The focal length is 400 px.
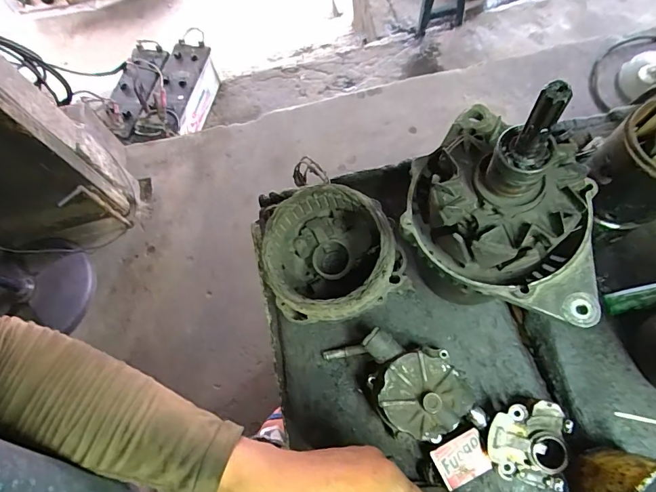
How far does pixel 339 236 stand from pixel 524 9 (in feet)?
7.560

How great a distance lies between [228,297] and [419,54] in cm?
154.4

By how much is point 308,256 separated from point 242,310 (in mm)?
975

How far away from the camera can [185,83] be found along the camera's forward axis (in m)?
1.840

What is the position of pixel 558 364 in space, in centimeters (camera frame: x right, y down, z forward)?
(24.4, 12.5, 42.7)

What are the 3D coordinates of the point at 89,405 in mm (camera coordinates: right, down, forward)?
(-163, 109, 275)

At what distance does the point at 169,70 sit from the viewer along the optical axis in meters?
1.838

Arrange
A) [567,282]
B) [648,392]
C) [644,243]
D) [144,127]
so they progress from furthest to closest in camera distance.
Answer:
[144,127]
[644,243]
[648,392]
[567,282]

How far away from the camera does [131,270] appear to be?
1.464 m

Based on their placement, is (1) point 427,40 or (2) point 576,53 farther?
(1) point 427,40

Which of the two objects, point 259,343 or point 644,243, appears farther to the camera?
point 259,343

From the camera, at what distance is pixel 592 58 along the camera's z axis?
5.404ft

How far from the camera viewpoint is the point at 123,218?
151.5 centimetres

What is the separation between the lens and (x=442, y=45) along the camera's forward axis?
6.758ft

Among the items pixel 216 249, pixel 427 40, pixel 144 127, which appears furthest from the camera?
pixel 427 40

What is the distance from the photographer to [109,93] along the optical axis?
1.920 metres

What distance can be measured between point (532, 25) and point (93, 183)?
2.225m

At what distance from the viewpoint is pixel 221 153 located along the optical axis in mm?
1671

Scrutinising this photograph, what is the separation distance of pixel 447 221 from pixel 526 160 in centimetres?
6.9

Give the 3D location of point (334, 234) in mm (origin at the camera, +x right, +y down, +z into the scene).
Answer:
(7, -13, 461)

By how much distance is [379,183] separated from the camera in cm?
51.9

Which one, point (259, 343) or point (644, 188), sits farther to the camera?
point (259, 343)

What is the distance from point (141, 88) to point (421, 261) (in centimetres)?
178.6
